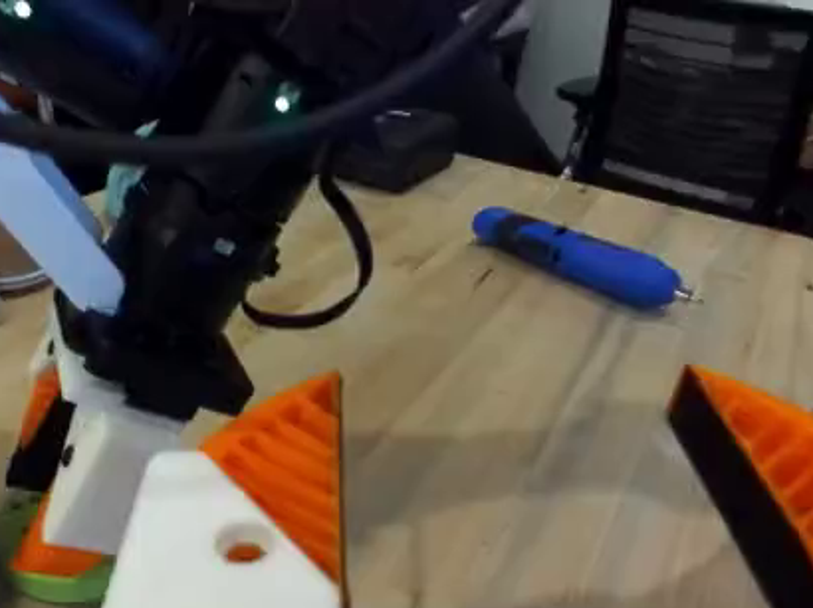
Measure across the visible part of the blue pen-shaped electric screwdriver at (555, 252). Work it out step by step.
Real span ≈ 21.3 cm
Opposite edges: (474, 225), (692, 298)
Span in pixels = √((692 - 474)² + (298 - 225)²) = 230 px
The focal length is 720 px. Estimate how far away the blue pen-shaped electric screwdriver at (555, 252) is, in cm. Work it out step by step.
Depth = focal length · real span / span in pixels = 720 · 21.3 / 230 = 66.7 cm
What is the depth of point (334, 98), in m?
0.248
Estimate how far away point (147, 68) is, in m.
0.242
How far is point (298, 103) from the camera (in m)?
0.245
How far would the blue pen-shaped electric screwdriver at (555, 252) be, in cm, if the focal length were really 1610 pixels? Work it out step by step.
Depth = focal length · real span / span in pixels = 1610 · 21.3 / 230 = 149.1 cm
